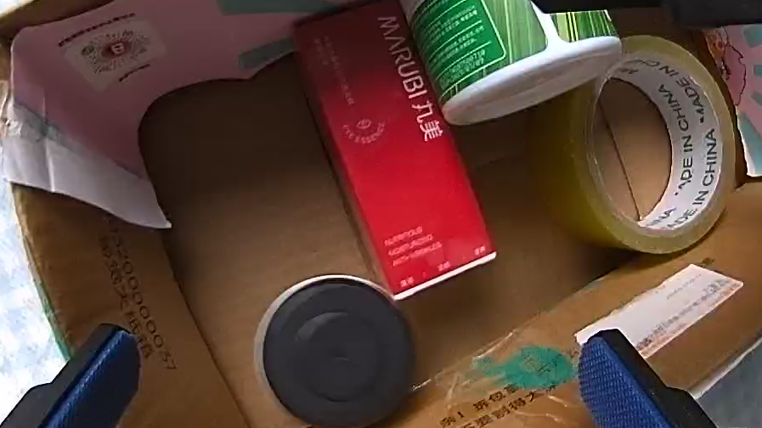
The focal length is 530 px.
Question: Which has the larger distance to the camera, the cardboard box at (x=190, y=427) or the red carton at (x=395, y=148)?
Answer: the red carton

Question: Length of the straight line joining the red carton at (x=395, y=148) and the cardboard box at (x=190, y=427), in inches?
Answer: 4.6 in

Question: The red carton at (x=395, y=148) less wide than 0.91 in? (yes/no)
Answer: no

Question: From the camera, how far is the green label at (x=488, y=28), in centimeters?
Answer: 14.7 cm

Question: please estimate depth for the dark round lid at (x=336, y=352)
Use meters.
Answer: 0.166 m

